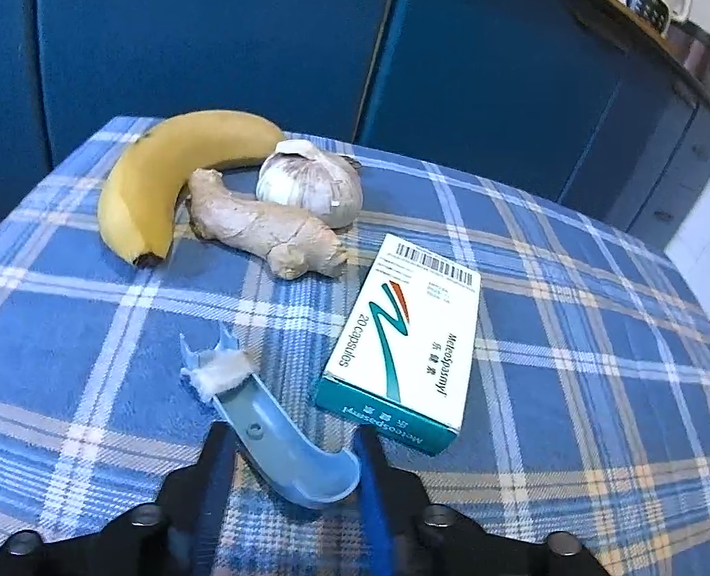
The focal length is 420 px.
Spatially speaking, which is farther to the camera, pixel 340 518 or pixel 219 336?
pixel 219 336

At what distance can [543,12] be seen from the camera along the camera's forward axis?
1.507 feet

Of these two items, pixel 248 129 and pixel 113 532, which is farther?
pixel 248 129

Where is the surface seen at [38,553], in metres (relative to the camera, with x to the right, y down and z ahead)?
(-0.057, 0.049, 0.050)

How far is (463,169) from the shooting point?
0.63 metres

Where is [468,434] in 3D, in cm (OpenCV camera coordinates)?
(4.5, 5.5, 15.2)

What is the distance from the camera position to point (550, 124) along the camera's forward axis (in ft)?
2.03

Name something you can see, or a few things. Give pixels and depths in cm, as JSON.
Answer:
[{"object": "plaid tablecloth", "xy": [33, 405], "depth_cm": 11.0}, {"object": "garlic bulb", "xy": [310, 182], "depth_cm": 19.7}, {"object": "banana", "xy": [163, 172], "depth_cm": 18.1}, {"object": "ginger root", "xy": [265, 230], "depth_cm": 17.9}]

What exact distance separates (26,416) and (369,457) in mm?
115

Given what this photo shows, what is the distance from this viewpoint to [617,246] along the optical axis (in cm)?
32.7

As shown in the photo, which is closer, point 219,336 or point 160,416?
point 160,416

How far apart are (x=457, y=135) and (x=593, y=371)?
0.46 m

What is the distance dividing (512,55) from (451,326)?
1.696 ft

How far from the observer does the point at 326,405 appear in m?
0.14

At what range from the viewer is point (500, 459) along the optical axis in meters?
0.15

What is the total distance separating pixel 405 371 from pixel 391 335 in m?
0.01

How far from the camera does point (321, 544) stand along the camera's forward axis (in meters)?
0.11

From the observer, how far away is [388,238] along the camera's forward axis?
0.19 metres
